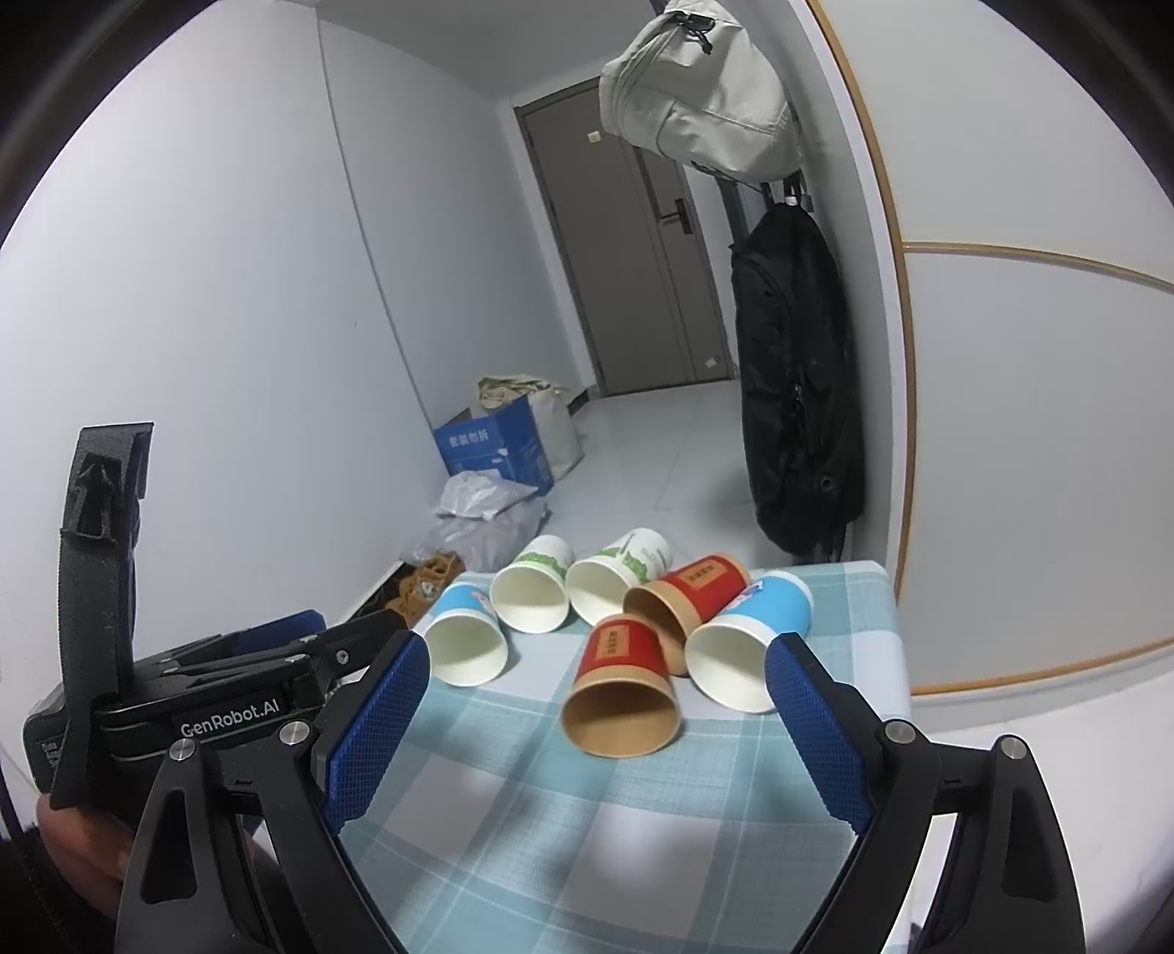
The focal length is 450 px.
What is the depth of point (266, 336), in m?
0.918
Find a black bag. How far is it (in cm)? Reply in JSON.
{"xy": [800, 389], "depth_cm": 47.4}
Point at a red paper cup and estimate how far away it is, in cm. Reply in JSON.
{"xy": [621, 710], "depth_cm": 27.9}
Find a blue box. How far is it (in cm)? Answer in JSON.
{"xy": [503, 442], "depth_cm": 148.3}
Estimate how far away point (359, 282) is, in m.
1.213
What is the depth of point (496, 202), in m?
1.935
